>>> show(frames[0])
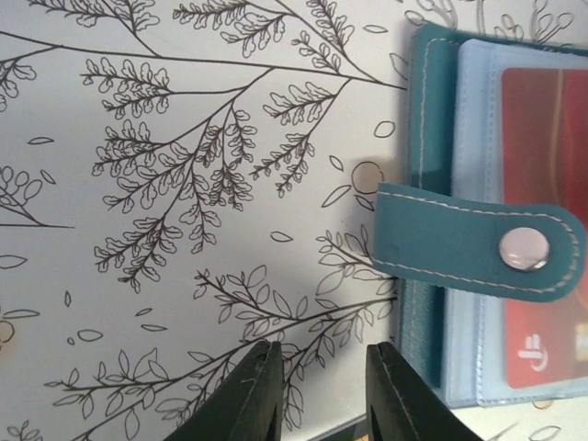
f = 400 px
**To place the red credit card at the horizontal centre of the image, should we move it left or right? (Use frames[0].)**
Left

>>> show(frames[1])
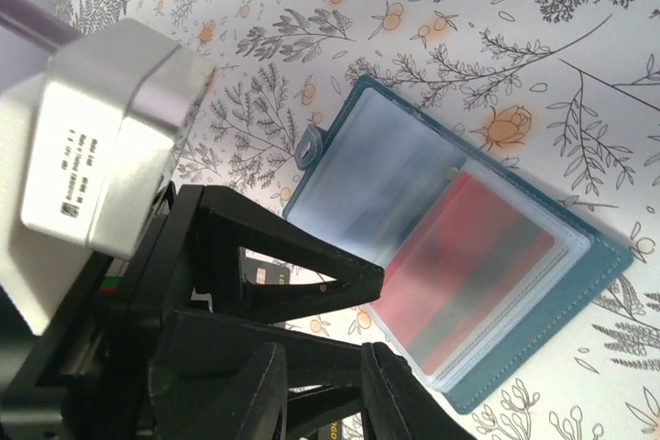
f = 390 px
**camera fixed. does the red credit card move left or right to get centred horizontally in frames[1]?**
Left

